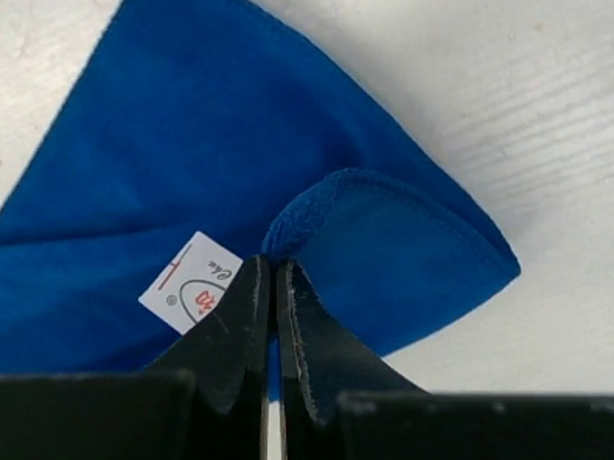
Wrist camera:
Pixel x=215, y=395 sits 7.1cm from the camera.
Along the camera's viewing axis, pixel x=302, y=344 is 9.3cm out.
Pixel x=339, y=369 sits 8.4cm from the camera.
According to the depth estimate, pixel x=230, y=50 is 21.3cm from the camera.
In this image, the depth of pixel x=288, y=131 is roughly 22.1cm.
